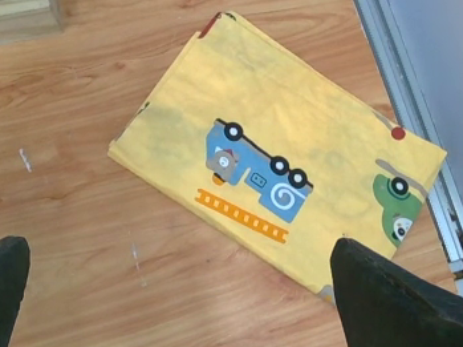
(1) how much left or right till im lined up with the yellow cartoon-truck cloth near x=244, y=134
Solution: Right 5.0cm.
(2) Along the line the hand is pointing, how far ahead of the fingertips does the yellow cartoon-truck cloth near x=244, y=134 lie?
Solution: About 28.5cm.
